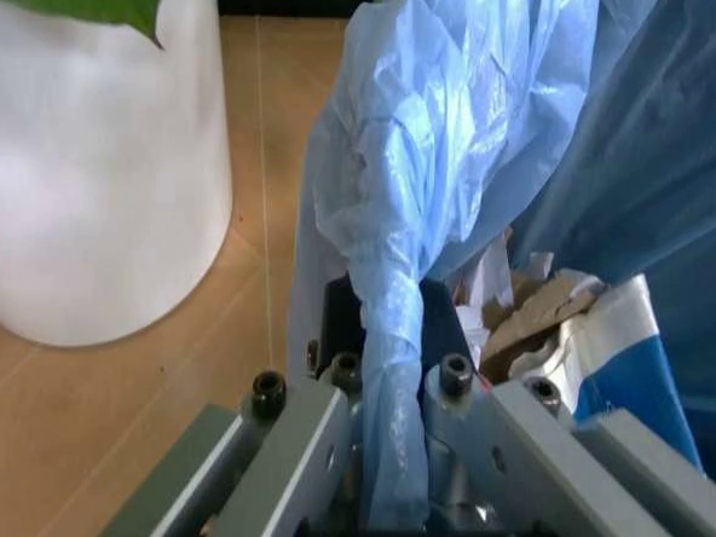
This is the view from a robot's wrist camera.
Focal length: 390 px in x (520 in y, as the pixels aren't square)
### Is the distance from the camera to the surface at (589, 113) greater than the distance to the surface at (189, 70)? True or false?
False

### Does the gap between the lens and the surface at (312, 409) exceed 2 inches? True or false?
True

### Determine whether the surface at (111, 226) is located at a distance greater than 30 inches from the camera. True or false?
False

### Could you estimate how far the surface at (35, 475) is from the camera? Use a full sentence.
From the viewpoint of this photo, the surface at (35, 475) is 16.0 inches away.

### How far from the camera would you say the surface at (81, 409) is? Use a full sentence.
The range from the camera to the surface at (81, 409) is 17.3 inches.

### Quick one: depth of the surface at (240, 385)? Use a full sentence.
The distance between the camera and the surface at (240, 385) comes out to 18.8 inches.

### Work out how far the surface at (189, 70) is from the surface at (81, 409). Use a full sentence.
The distance from the surface at (189, 70) to the surface at (81, 409) is 12.5 inches.

